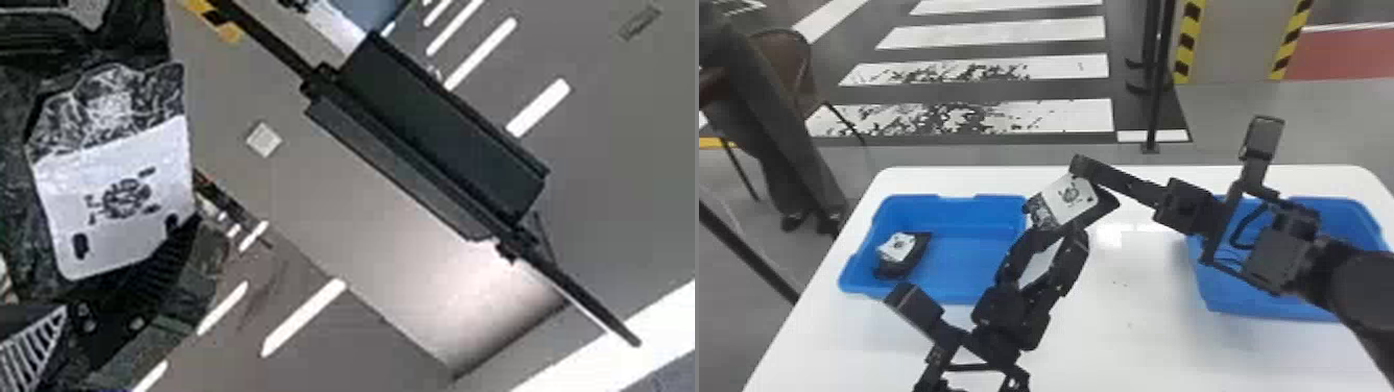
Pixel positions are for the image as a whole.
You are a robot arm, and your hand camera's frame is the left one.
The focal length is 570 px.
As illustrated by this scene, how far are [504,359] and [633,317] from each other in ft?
2.099

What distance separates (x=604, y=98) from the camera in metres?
3.730

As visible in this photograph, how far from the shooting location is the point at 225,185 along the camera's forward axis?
262.5 cm

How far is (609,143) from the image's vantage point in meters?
3.356

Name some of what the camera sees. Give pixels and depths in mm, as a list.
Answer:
- white label (125, 198): 209 mm

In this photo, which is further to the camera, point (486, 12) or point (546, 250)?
point (486, 12)

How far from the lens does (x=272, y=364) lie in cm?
505.4

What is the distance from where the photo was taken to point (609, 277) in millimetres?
2644

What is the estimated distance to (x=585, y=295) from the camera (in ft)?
6.086

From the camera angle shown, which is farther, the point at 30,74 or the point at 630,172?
the point at 630,172

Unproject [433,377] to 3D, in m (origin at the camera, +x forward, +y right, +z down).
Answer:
(3.150, 0.430, 0.950)

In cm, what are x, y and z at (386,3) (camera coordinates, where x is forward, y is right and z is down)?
(1162.5, 74.9, -394.5)

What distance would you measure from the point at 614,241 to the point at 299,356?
9.117ft

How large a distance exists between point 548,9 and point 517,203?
4469 mm

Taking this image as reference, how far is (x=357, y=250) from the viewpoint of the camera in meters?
2.725

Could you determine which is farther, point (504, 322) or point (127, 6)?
point (504, 322)

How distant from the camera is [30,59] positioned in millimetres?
168

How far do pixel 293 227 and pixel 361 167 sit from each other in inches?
17.55
